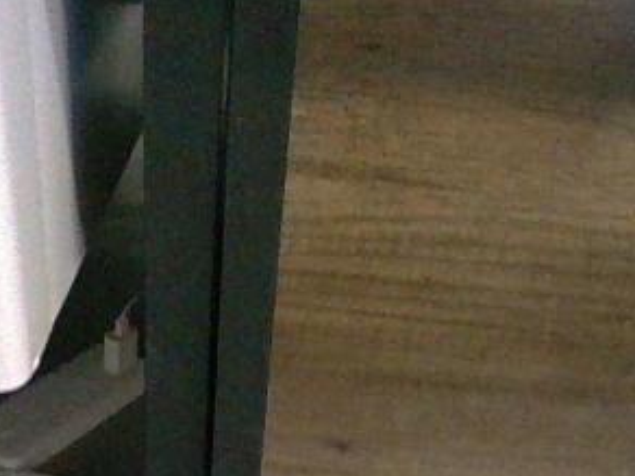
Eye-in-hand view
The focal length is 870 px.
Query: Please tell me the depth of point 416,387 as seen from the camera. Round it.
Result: Point 416,387 lies at roughly 20 inches from the camera.
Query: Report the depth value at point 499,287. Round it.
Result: The distance between the lens and point 499,287 is 18 inches.
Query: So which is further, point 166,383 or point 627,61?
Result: Comparing how far point 166,383 and point 627,61 are from the camera, the farther is point 166,383.
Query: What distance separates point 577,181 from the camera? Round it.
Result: Looking through the camera, point 577,181 is about 17 inches away.
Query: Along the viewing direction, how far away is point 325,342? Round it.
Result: The distance from the camera to point 325,342 is 19 inches.
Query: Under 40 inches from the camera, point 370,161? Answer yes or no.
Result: yes
